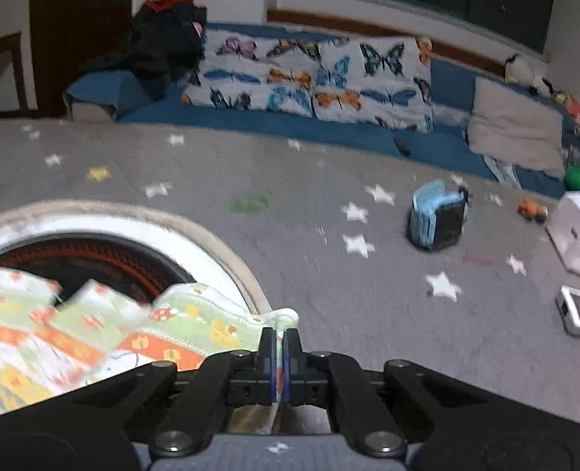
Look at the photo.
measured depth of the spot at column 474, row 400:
0.2 feet.
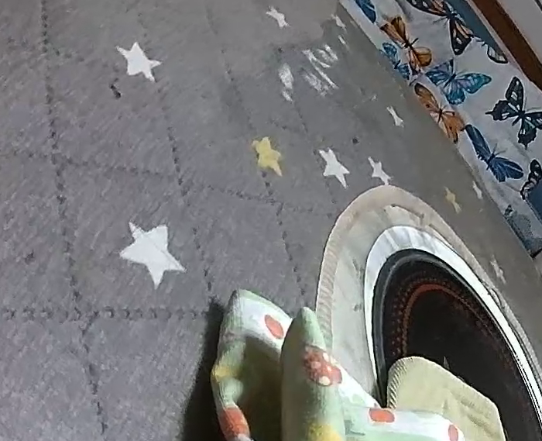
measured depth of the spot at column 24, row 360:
0.4 feet.
